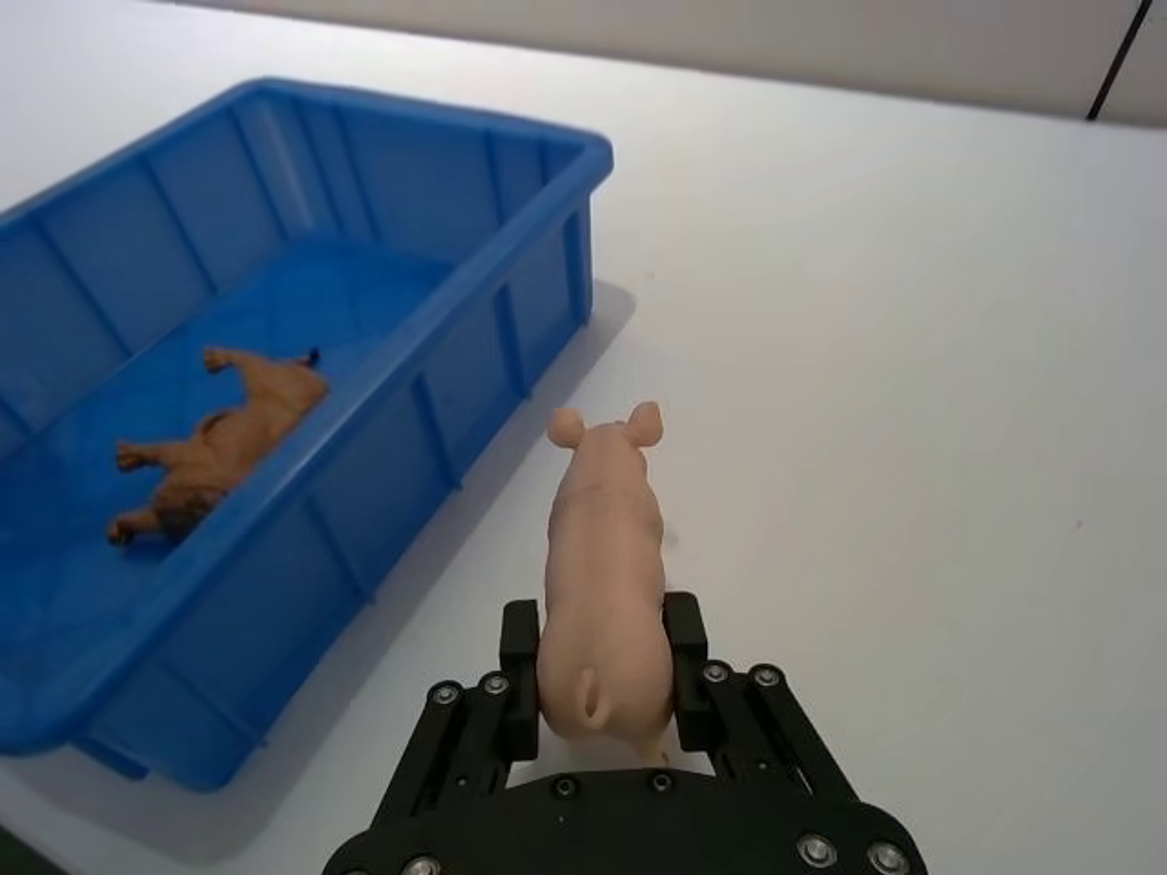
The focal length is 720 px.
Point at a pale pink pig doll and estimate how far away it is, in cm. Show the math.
Location: (604, 566)
Endpoints: (546, 582), (664, 582)
Span in the image = 664 - 546 = 118 px
Real span ≈ 2.7 cm
Depth = focal length × real span / span in the image = 720 × 2.7 / 118 = 16.5 cm
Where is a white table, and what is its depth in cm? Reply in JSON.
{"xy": [949, 365], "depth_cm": 27.5}
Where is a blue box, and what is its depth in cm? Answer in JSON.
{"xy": [454, 137], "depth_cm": 27.8}
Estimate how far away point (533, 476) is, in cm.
24.9
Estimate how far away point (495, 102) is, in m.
0.444
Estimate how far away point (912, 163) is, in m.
0.368
